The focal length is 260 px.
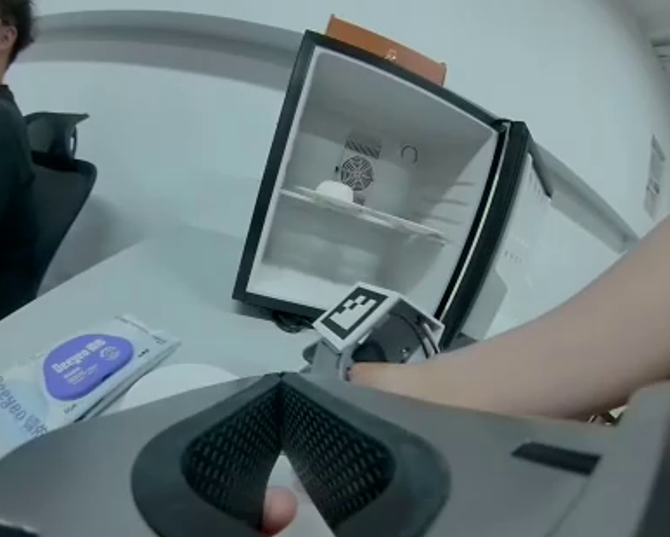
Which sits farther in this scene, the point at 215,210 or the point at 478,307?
the point at 215,210

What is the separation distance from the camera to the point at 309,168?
1.928 feet

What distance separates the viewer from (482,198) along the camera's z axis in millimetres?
491

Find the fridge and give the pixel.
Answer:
[376,205]

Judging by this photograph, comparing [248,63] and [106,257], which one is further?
[106,257]

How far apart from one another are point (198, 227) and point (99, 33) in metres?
0.958

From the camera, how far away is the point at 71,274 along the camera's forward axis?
0.811 metres

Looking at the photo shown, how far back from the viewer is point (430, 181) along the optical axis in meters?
0.624

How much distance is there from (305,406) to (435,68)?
0.583m

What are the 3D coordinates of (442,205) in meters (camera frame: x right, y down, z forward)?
(0.243, -0.137, 0.576)

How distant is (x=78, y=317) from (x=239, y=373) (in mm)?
258

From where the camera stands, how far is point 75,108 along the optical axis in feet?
1.999

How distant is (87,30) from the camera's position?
0.503 m

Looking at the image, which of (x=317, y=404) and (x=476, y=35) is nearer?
(x=317, y=404)

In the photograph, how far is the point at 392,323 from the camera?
8.43 inches

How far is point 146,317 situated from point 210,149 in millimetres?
716

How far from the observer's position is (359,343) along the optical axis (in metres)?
0.201

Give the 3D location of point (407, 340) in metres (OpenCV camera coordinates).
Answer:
(0.062, 0.061, 0.223)
